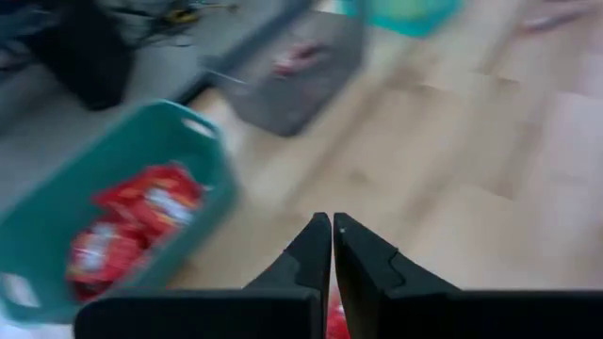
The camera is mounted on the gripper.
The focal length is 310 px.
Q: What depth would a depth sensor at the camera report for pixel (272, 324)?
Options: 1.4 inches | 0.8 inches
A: 1.4 inches
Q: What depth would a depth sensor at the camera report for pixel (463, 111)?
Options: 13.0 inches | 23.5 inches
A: 13.0 inches
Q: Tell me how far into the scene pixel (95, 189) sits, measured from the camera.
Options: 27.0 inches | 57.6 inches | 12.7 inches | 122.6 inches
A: 12.7 inches
